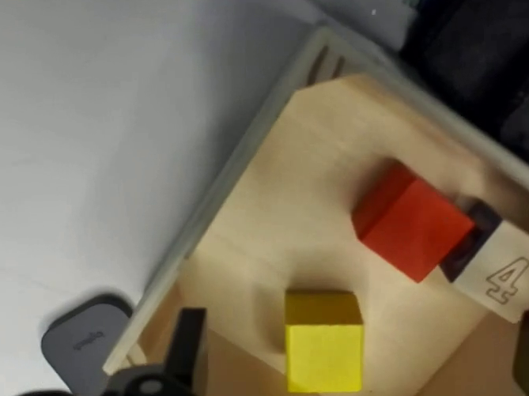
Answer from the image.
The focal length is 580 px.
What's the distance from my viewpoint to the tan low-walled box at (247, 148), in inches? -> roughly 7.4 in
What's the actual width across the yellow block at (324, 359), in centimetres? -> roughly 3.0 cm
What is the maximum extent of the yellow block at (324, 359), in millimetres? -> roughly 43 mm
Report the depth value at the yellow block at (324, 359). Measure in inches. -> roughly 8.8 in
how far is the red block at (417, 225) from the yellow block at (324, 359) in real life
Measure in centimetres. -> roughly 6.2 cm
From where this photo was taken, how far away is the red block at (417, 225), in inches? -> roughly 8.1 in
